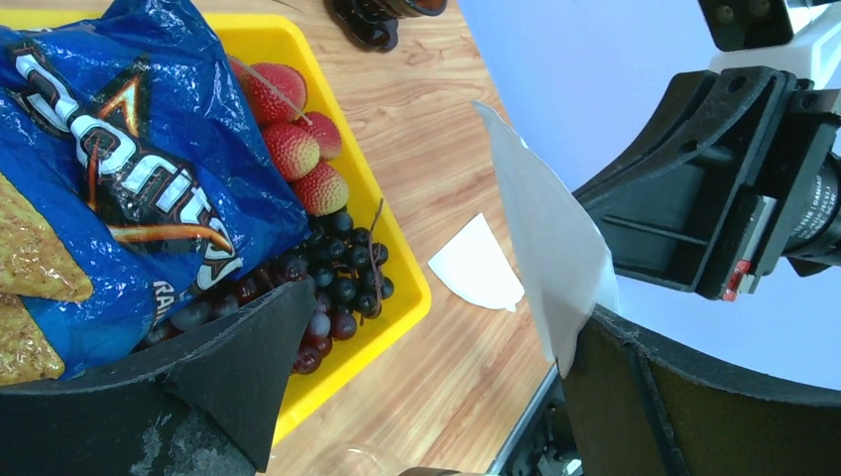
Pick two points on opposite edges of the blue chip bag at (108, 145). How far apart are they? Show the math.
True size ≈ 12.8 cm
Endpoints: (50, 29), (187, 303)
Size in pixels = sqrt((187 - 50)^2 + (303 - 29)^2) = 306 px
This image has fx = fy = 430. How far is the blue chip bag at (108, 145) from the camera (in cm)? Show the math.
Distance from the camera = focal length * true size / size in pixels = 430 * 12.8 / 306 = 18.0 cm
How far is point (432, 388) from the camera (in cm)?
40.1
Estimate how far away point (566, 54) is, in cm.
63.4
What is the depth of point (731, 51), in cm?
21.7
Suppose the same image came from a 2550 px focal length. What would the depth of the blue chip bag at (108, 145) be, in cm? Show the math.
Distance from the camera = focal length * true size / size in pixels = 2550 * 12.8 / 306 = 106.7 cm
